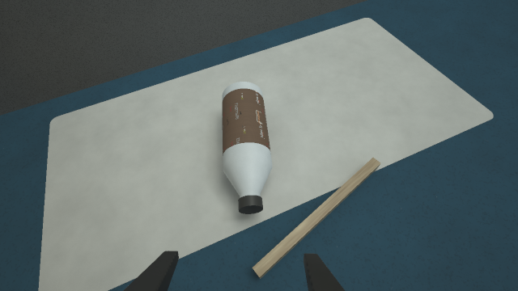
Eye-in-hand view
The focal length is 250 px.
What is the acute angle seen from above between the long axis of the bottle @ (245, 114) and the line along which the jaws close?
84 degrees

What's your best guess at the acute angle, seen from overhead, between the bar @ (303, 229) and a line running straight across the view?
40 degrees

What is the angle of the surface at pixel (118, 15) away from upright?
0 degrees

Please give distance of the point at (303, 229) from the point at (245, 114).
16.7 cm

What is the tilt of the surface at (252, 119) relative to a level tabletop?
23 degrees

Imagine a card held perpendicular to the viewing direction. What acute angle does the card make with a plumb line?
56 degrees

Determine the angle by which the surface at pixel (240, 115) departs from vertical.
86 degrees

